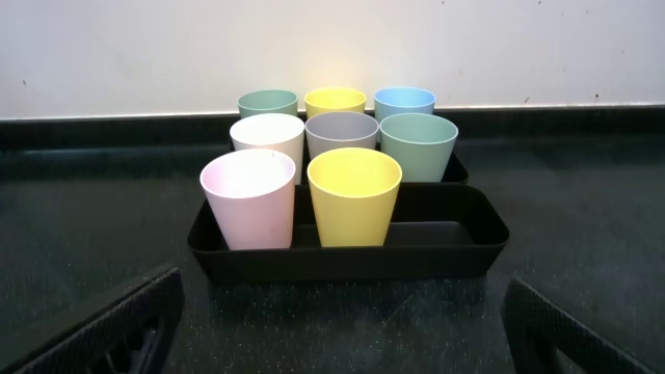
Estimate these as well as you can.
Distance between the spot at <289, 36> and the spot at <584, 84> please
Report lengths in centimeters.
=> About 41.7 cm, straight-line.
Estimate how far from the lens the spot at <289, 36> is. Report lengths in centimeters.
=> 46.1 cm from the camera.
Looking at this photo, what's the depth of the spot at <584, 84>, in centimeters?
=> Its depth is about 46.7 cm.
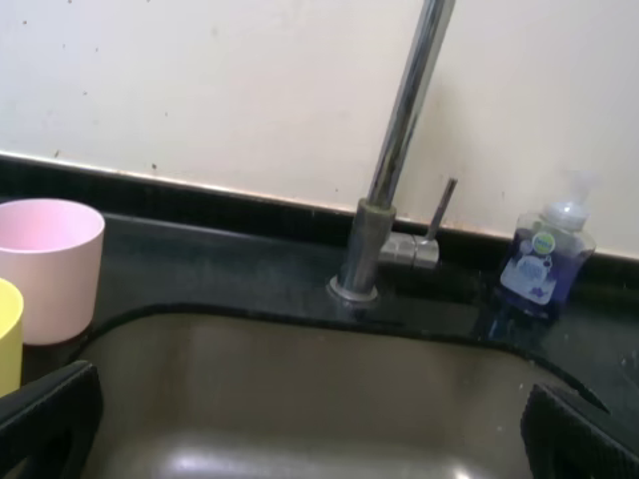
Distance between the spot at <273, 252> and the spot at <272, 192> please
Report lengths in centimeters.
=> About 6.9 cm, straight-line.
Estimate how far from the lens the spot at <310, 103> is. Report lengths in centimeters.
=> 44.4 cm from the camera.
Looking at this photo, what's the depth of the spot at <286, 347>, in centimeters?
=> Its depth is about 35.0 cm.
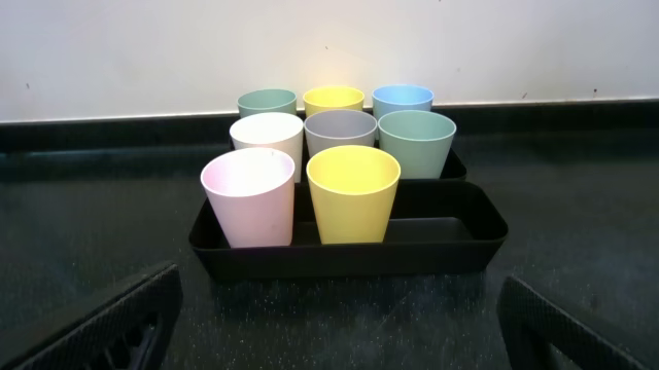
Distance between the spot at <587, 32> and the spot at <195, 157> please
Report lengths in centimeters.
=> About 57.0 cm, straight-line.
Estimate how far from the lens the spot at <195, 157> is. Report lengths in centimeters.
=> 48.9 cm from the camera.
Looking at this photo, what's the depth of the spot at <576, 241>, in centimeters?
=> Its depth is about 30.9 cm.
